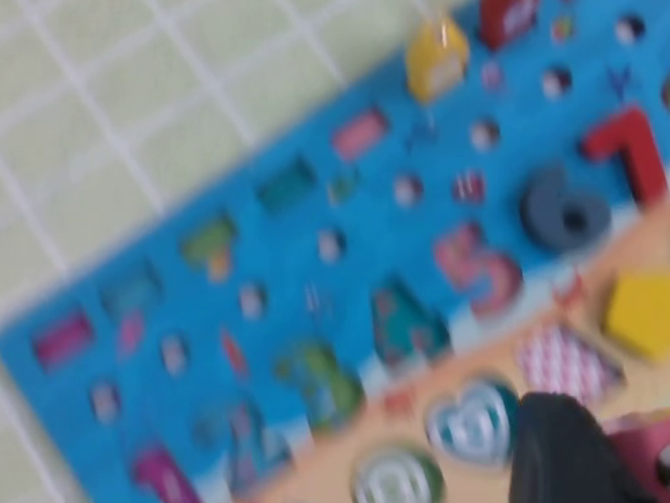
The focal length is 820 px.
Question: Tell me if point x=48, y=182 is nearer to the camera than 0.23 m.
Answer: no

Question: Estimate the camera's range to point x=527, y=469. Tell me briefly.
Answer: Estimated at 0.110 m.

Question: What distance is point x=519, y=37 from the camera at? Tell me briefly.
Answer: Its depth is about 0.349 m.

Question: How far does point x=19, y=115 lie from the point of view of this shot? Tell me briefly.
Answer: It's about 0.374 m away.

